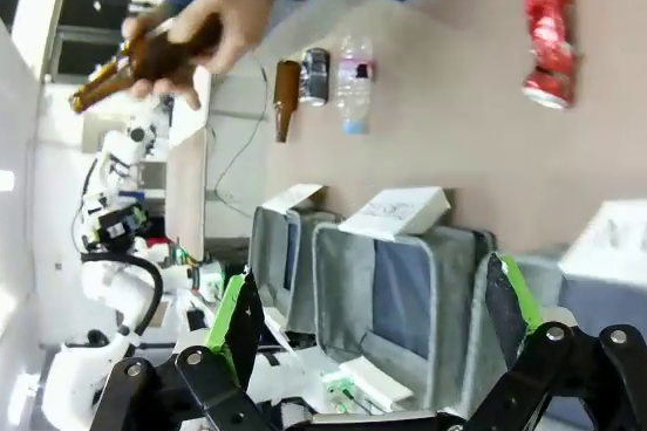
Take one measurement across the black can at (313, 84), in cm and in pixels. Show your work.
Physical size ≈ 11.8 cm
Edge pixels: (313, 106), (315, 48)
Size in the image = √((315 - 313)² + (106 - 48)²) = 58 px
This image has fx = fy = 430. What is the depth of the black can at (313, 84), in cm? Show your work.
Depth = focal length × physical size / size in the image = 430 × 11.8 / 58 = 87.5 cm
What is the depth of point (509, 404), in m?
0.076
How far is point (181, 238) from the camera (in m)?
2.173
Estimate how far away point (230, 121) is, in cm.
280.3
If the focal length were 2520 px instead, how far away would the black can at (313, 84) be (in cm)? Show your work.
Depth = focal length × physical size / size in the image = 2520 × 11.8 / 58 = 512.7 cm
